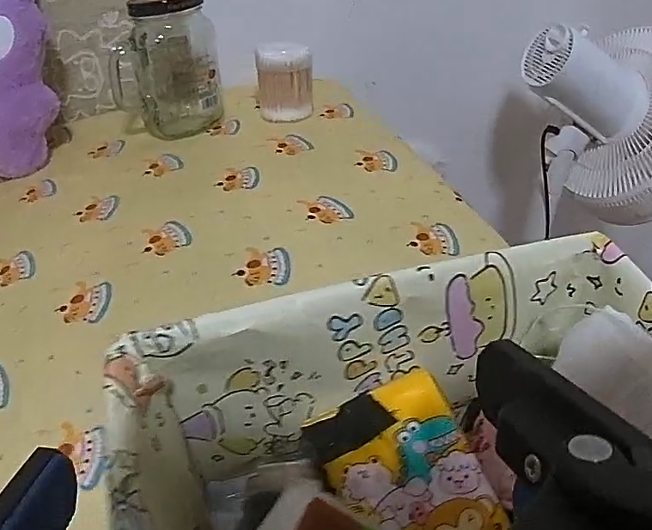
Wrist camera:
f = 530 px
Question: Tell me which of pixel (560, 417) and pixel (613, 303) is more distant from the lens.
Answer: pixel (613, 303)

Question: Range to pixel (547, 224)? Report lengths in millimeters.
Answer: 709

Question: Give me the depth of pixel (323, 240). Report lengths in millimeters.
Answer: 364

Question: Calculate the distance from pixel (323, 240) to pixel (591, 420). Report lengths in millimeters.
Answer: 291

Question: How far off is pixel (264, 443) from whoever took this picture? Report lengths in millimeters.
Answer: 197

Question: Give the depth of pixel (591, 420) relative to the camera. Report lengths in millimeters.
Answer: 80

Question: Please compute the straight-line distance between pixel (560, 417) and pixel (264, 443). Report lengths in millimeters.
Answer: 135

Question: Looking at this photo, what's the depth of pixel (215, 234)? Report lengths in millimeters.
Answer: 372

